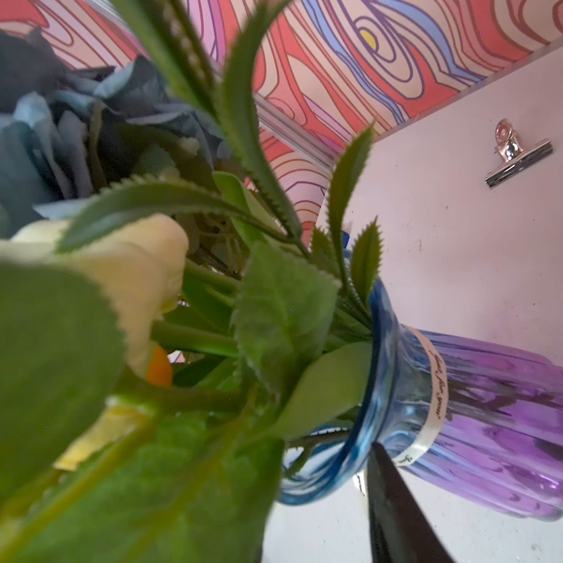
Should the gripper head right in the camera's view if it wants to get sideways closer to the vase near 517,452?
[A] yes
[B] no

A

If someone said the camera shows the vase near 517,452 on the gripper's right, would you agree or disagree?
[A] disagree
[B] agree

B

